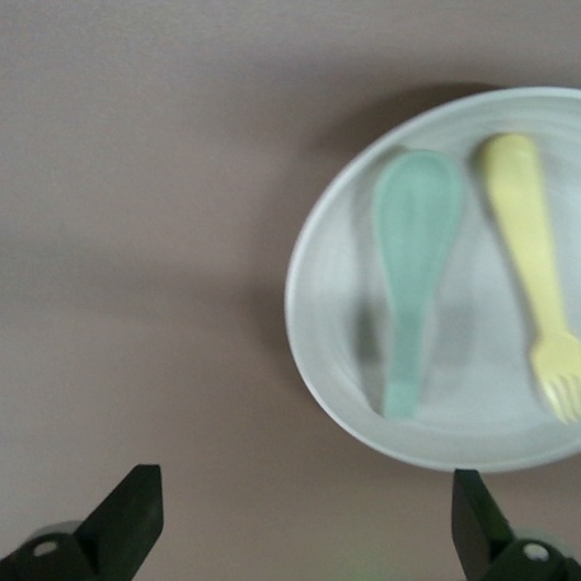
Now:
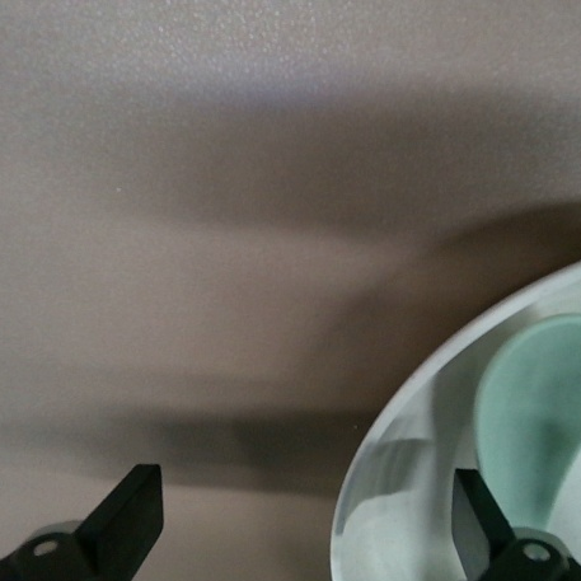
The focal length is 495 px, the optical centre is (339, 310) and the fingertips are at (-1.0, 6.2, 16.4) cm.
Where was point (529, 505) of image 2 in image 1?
[417, 291]
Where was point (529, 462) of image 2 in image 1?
[413, 260]
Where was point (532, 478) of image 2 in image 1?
[417, 271]
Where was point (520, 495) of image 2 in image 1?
[410, 284]
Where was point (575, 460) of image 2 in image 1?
[446, 262]
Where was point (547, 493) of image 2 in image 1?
[427, 283]
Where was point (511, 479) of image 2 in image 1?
[403, 273]
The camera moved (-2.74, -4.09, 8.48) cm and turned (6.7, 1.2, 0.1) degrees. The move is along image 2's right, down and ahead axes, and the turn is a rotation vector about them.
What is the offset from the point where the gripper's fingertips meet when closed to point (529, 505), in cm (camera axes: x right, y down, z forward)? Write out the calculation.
Same point in image 1: (417, 291)
Lens distortion: small
Without the rotation = (417, 291) rotated by (-6.7, -1.2, -0.1) degrees = (407, 349)
Shift in y = 349 - 505 = -156 px
Pixels from centre = 349 - 310 = 39 px
Depth = (focal length * move down - pixels from centre * move ahead) / shift = (495 * (-4.09) - 39 * 8.48) / (-156) = (-2024.55 - 330.72) / (-156) = -2355.27 / (-156) = 15.1 cm
Right of the camera = (x - centre x) * depth / focal length = (529 - 339) * 15.1 / 495 = 5.8 cm
Down from the camera = (y - centre y) * depth / focal length = (505 - 310) * 15.1 / 495 = 5.9 cm
From the fingertips = (right, down, depth) - fingertips = (5.8, 5.9, 15.1) - (-1.0, 6.2, 16.4) = (6.8, -0.3, -1.3) cm
Would the fingertips close on that exact spot? no
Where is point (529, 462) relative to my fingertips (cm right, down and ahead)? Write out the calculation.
Same point in image 1: (413, 260)
Lens distortion: small
Without the rotation = (413, 260) rotated by (-6.7, -1.2, -0.1) degrees = (402, 318)
Shift in y = 318 - 462 = -144 px
Pixels from centre = 318 - 310 = 8 px
Depth = (focal length * move down - pixels from centre * move ahead) / shift = (495 * (-4.09) - 8 * 8.48) / (-144) = (-2024.55 - 67.84) / (-144) = -2092.39 / (-144) = 14.5 cm
Right of the camera = (x - centre x) * depth / focal length = (529 - 339) * 14.5 / 495 = 5.6 cm
Down from the camera = (y - centre y) * depth / focal length = (462 - 310) * 14.5 / 495 = 4.5 cm
From the fingertips = (right, down, depth) - fingertips = (5.6, 4.5, 14.5) - (-1.0, 6.2, 16.4) = (6.6, -1.7, -1.9) cm
Would the fingertips close on that exact spot? no
